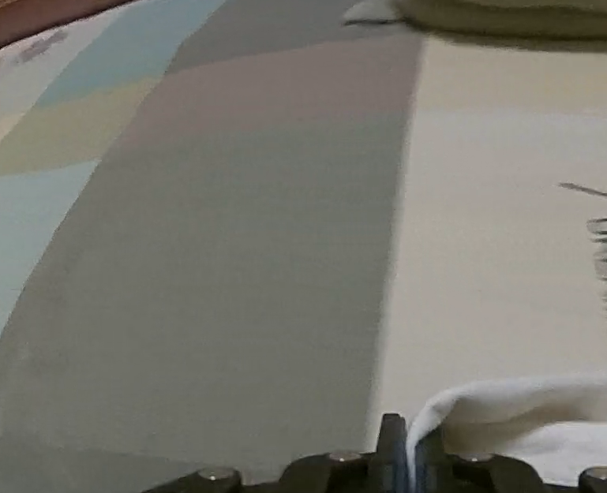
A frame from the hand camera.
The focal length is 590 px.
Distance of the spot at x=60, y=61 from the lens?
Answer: Approx. 66.3 cm
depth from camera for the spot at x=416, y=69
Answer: Approx. 39.7 cm
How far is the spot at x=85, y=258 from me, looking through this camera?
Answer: Approx. 34.5 cm
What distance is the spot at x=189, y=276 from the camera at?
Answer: Approx. 30.5 cm
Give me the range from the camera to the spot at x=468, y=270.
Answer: Approx. 25.6 cm
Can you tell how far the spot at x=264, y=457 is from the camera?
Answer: Approx. 21.8 cm
